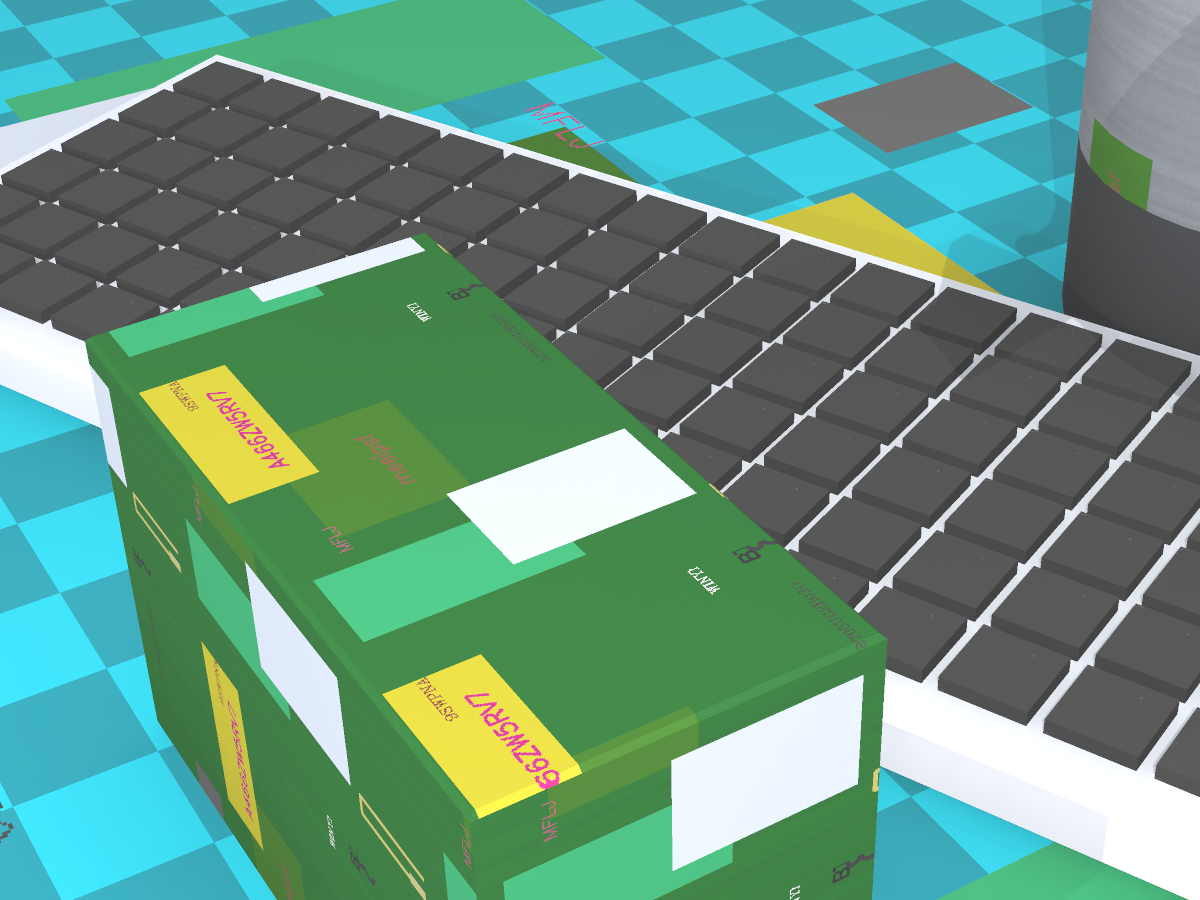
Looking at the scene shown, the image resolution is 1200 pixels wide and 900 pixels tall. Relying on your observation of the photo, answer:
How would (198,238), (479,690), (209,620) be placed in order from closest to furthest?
1. (479,690)
2. (209,620)
3. (198,238)

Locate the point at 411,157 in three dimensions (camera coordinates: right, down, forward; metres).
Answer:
(-0.044, -0.068, 0.518)

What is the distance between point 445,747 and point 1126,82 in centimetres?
23.8

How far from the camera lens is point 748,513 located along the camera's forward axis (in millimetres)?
400

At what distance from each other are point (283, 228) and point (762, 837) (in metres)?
0.253

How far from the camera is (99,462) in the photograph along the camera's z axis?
1.473 ft

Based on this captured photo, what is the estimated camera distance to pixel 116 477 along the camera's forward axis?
1.147 feet

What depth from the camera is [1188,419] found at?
1.380 ft

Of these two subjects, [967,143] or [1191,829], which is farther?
[967,143]

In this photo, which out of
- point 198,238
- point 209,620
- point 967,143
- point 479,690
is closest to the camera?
point 479,690

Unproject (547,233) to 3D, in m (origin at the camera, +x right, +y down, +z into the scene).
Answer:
(-0.012, -0.048, 0.486)

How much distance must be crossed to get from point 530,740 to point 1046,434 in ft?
0.611

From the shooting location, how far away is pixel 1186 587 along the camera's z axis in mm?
379

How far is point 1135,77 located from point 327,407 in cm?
19.3

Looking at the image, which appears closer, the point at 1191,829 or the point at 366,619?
the point at 366,619

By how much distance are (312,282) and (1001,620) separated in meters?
0.129

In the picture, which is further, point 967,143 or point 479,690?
point 967,143

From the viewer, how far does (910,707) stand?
0.361 metres

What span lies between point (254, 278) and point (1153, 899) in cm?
23.2

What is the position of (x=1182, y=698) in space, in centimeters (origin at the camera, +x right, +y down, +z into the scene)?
(9.5, 4.0, 35.9)

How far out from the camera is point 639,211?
0.493 metres

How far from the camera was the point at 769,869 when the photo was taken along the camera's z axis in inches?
11.25

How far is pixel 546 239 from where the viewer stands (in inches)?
19.07
